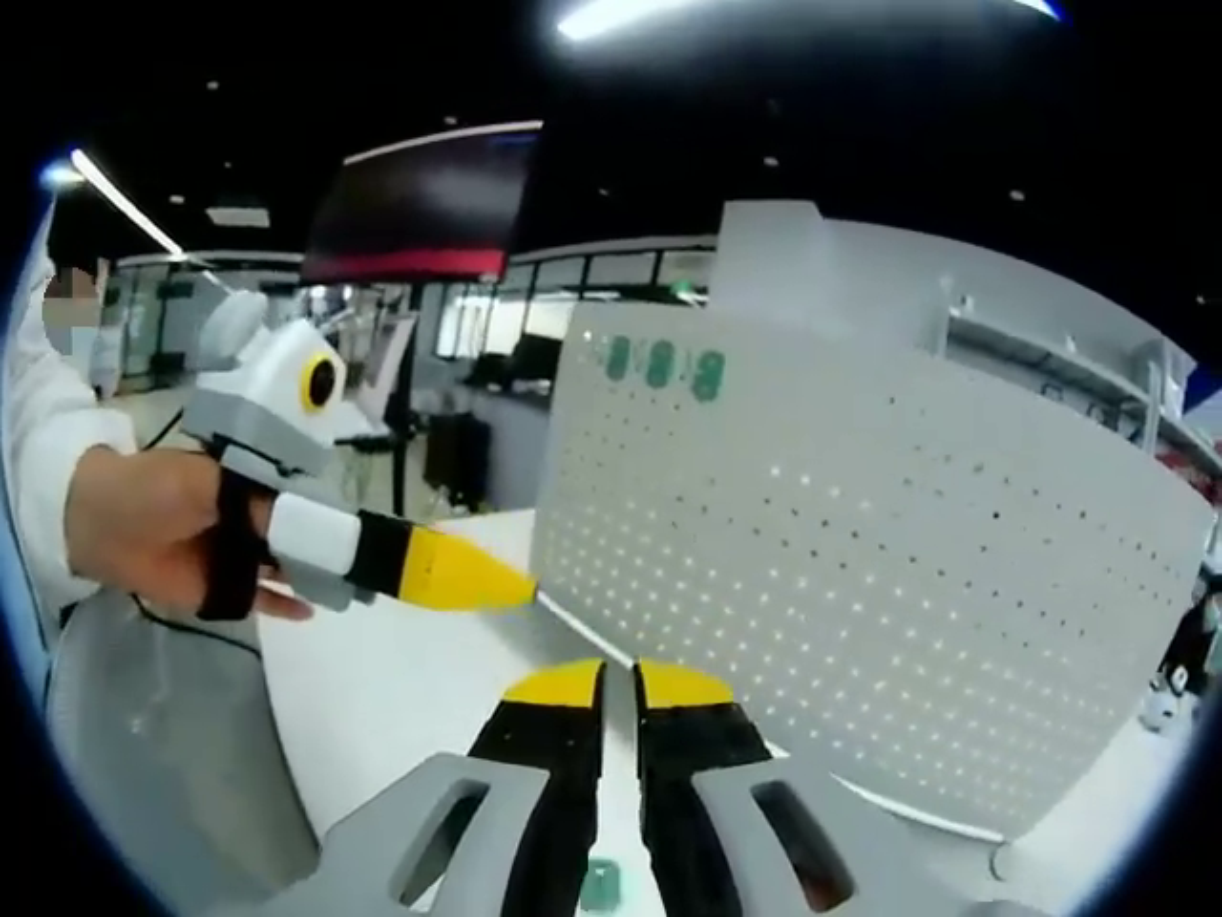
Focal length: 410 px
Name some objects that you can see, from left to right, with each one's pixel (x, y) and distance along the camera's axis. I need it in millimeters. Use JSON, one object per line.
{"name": "computer monitor", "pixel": [382, 373], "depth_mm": 751}
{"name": "large black television", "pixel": [443, 205], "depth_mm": 589}
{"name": "computer monitor", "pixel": [535, 358], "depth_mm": 2851}
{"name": "green tape piece", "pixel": [621, 348], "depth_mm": 390}
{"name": "green tape piece", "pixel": [659, 369], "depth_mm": 362}
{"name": "green tape piece", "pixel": [711, 365], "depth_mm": 328}

